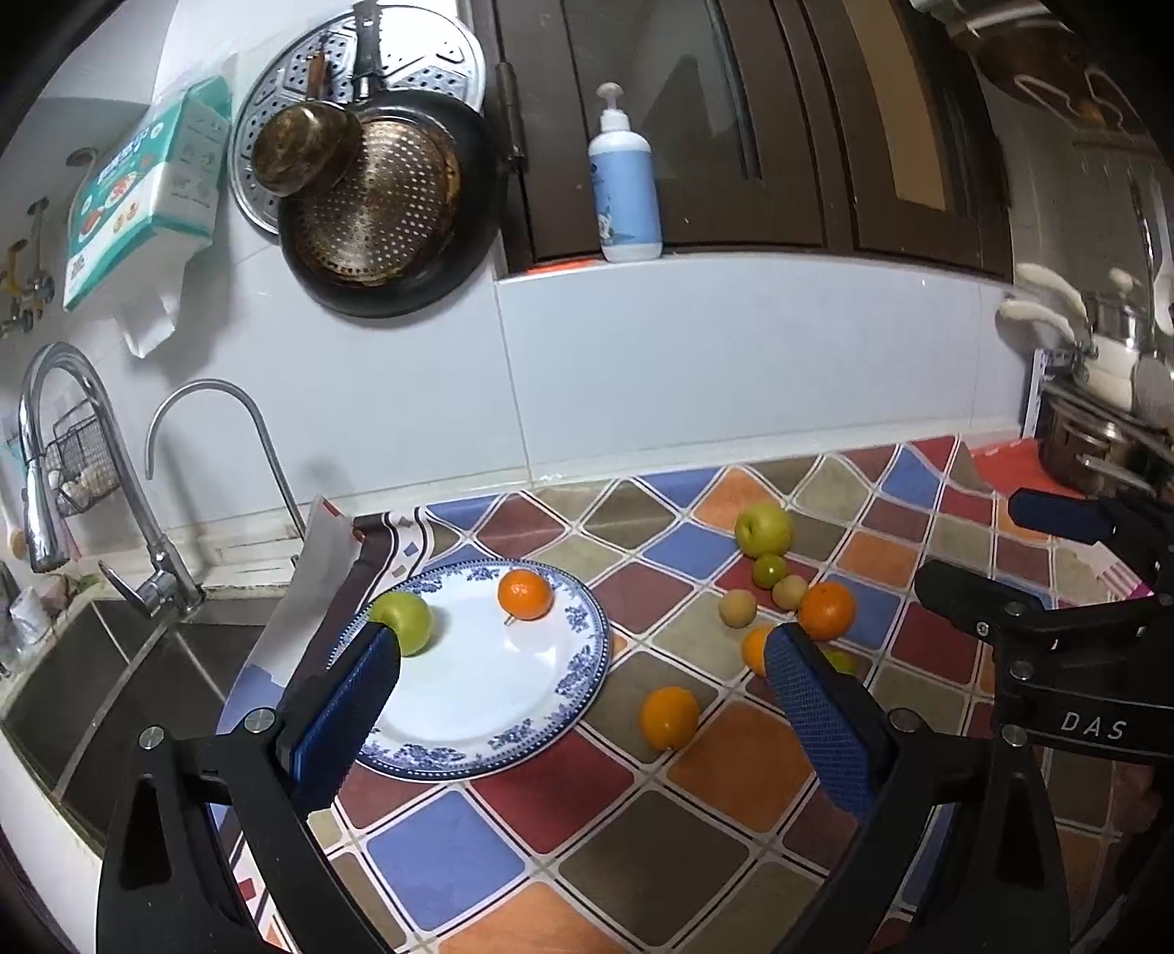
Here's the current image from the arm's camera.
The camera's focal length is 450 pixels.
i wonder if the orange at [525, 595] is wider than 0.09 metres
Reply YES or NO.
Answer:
NO
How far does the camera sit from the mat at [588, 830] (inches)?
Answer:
~7.3 inches
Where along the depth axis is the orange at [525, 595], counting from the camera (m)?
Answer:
~0.321 metres
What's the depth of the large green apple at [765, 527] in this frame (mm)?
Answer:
~341 millimetres
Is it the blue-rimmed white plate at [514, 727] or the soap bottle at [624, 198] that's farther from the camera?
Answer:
the soap bottle
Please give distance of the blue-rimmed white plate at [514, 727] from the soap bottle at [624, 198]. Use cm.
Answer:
~42.9 centimetres
